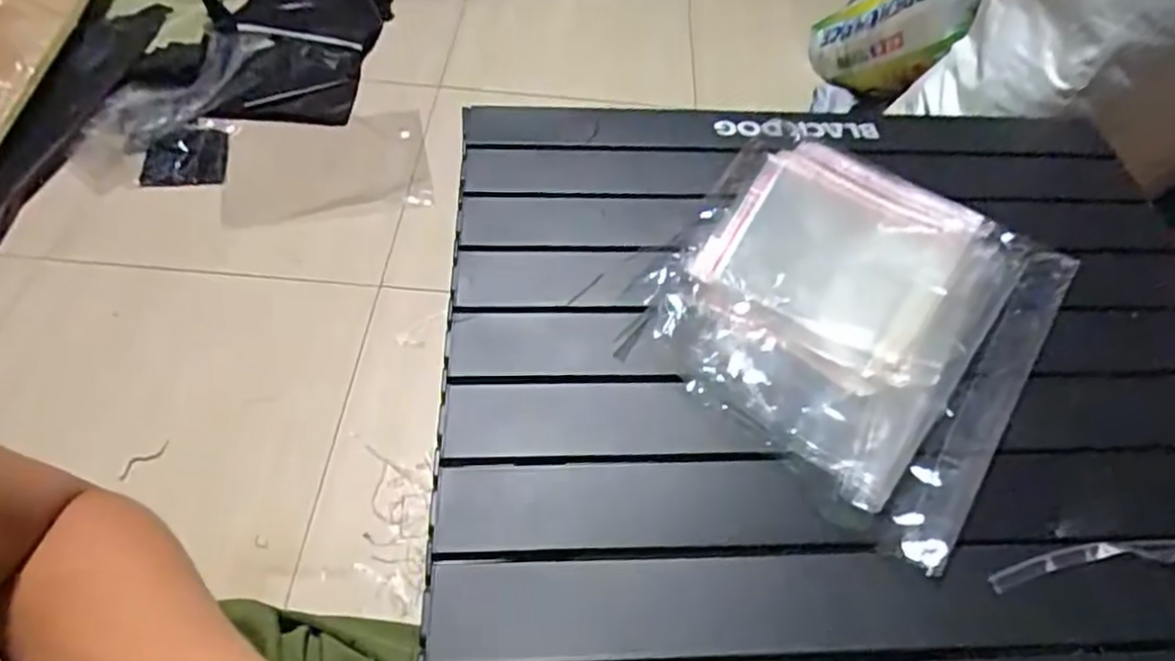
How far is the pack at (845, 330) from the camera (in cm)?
49.8
